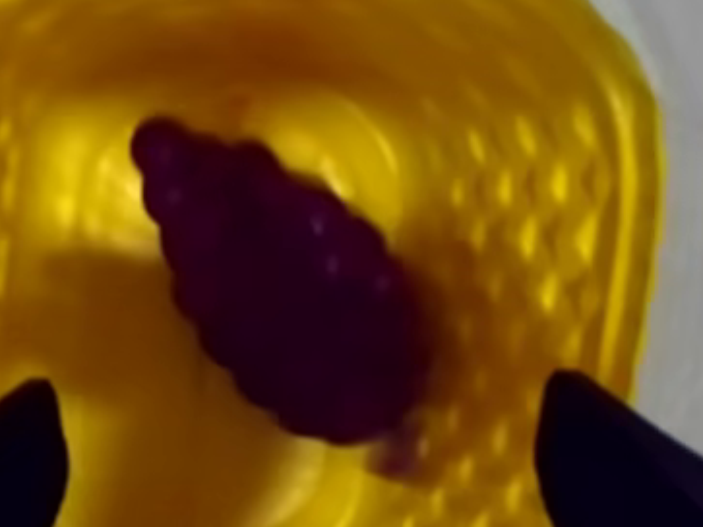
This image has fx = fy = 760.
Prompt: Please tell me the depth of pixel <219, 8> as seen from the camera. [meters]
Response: 0.197 meters

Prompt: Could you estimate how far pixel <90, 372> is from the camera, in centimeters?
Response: 23.6 centimeters

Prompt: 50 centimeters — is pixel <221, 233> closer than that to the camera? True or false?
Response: true

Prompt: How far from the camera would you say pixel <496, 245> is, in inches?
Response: 8.6 inches

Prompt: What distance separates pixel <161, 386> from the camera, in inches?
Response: 9.5 inches

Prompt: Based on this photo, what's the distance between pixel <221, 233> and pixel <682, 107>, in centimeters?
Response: 20.1 centimeters

